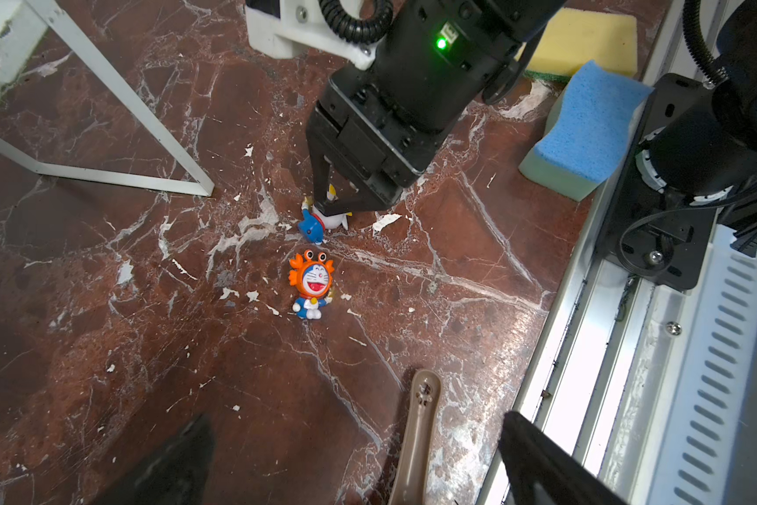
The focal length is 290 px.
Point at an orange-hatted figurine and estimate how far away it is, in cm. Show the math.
Pixel: (310, 276)
Edges: (290, 283), (331, 285)
Size in pixels = sqrt((331 - 290)^2 + (285 - 283)^2) = 41 px
Physical size ≈ 3.2 cm
Distance from the camera = focal length * physical size / size in pixels = 290 * 3.2 / 41 = 22.6 cm
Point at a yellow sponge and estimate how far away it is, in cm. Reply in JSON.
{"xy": [583, 35], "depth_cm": 29.1}
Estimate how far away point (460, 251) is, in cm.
25.7
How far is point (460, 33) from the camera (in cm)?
12.6
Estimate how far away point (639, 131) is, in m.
0.27
